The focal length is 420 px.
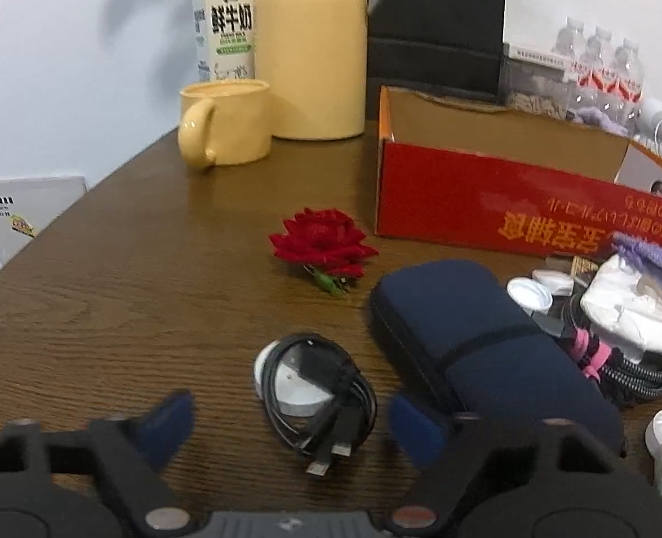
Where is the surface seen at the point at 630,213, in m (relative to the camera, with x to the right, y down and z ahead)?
(0.227, -0.044, 0.257)

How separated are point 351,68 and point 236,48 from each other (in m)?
0.18

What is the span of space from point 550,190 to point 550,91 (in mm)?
413

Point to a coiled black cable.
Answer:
[323, 401]

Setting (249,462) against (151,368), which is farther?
(151,368)

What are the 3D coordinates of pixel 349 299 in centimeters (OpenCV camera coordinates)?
(1.1, 1.7, 24.2)

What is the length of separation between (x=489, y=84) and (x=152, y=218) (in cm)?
52.0

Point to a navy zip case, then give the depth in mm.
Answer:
(492, 345), 167 mm

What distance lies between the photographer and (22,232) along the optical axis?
0.93 m

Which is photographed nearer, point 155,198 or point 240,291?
point 240,291

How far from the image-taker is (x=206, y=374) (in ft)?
0.62

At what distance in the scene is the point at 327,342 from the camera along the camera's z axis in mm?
173

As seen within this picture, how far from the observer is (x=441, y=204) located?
27.7 cm

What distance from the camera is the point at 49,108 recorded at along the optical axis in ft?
2.46

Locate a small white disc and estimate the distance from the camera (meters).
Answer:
(295, 384), 0.168 meters

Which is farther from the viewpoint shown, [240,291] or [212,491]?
[240,291]

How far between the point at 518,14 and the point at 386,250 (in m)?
0.61

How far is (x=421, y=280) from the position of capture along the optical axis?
0.21 meters

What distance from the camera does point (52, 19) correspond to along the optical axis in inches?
25.06

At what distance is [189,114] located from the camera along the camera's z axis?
0.35m
